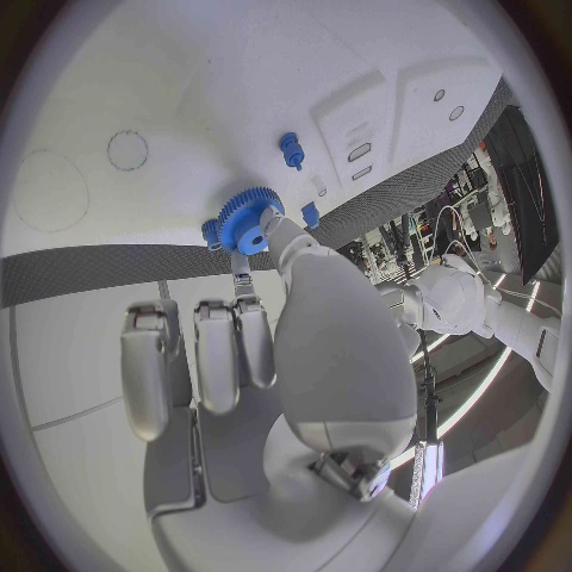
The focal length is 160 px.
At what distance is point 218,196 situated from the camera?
0.123 meters

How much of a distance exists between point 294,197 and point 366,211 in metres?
0.223

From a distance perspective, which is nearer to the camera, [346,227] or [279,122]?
[279,122]

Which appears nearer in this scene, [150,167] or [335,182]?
[150,167]

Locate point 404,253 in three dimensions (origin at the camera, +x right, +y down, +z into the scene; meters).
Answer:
(0.532, -0.115, 0.563)

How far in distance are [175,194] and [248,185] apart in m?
0.061

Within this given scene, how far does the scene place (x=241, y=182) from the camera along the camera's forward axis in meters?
0.121

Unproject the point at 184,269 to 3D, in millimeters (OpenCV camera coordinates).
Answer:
(-158, -22, 237)

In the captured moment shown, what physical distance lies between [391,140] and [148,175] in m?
0.201

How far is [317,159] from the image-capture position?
0.123m

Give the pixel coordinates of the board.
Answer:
(143,72)

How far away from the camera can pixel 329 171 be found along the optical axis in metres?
0.144

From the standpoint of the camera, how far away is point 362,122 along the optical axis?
0.086m

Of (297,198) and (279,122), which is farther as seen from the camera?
(297,198)

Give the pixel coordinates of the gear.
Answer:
[248,219]

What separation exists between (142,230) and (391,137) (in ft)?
0.785

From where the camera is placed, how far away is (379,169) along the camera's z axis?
15.8 cm

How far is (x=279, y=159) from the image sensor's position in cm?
11.2

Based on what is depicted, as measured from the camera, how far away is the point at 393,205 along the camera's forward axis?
32.3 centimetres
